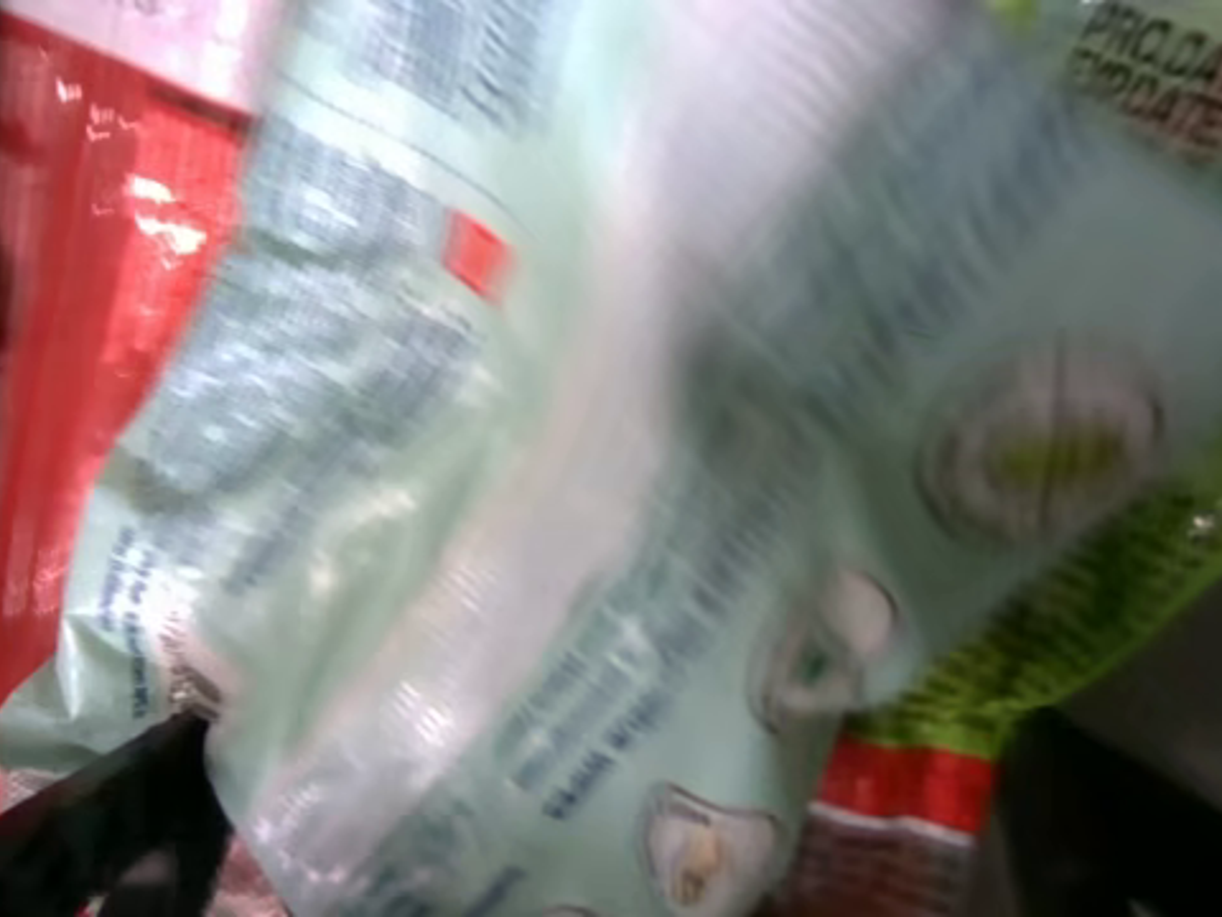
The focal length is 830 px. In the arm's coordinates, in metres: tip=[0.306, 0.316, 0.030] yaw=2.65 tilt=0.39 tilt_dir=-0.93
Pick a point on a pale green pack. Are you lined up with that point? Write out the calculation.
Pale green pack: at (553, 518)
Where the gripper would land: (617, 753)
Gap right in the image ≈ -0.003 m
Gap up in the image ≈ 0.031 m
Image right, in the arm's axes = (cos(yaw), sin(yaw)) = (cos(2.65), sin(2.65)) = (-0.882, 0.472)
Image up, in the arm's axes = (-sin(yaw), cos(yaw)) = (-0.472, -0.882)
Move = gap right * image right + gap up * image up = -0.003 * (-0.882, 0.472) + 0.031 * (-0.472, -0.882) = (-0.012, -0.029) m
Goal = tip + move = (0.306, 0.316) + (-0.012, -0.029) = (0.294, 0.287) m
Length of the move = sqrt((-0.012)^2 + (-0.029)^2) = 0.031 m
Lined up (within 0.02 m)? 0.031 >= 0.02, so no
